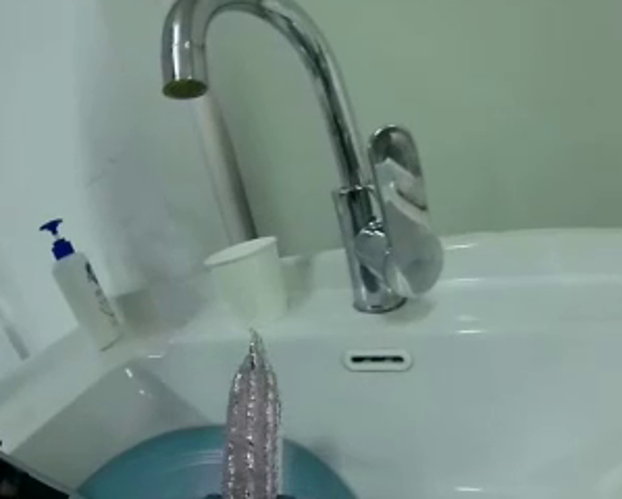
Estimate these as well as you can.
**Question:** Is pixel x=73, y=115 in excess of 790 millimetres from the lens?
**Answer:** nope

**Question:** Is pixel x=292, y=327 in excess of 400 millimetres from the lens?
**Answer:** nope

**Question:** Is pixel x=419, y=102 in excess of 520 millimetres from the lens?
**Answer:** nope

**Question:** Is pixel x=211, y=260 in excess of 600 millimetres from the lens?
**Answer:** nope

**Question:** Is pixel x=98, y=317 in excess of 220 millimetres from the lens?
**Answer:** yep

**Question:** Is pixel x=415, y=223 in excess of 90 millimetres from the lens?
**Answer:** yep

